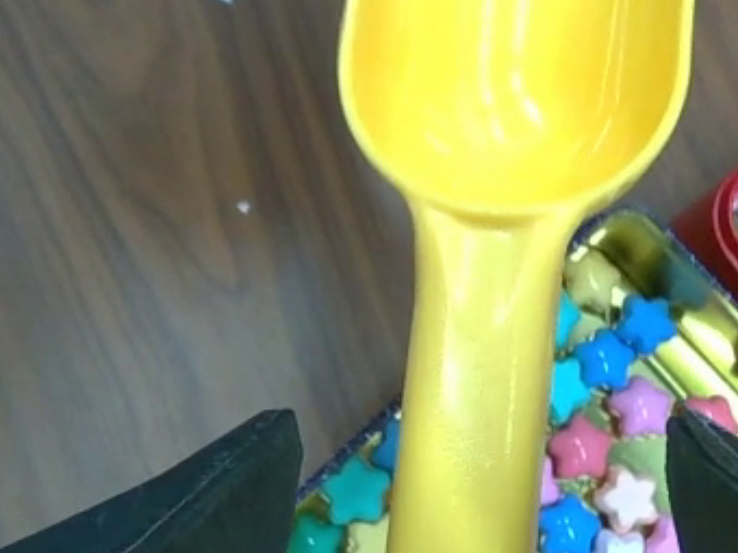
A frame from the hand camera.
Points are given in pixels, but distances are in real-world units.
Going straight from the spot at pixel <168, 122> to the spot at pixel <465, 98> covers 20 centimeters.
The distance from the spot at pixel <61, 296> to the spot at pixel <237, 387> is 7 centimeters.
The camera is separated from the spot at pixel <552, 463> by 30 centimeters.
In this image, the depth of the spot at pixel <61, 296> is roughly 32 centimeters.
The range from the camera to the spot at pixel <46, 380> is 31 centimeters.
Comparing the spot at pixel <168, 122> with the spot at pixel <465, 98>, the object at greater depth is the spot at pixel <168, 122>.
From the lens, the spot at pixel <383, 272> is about 33 centimeters away.
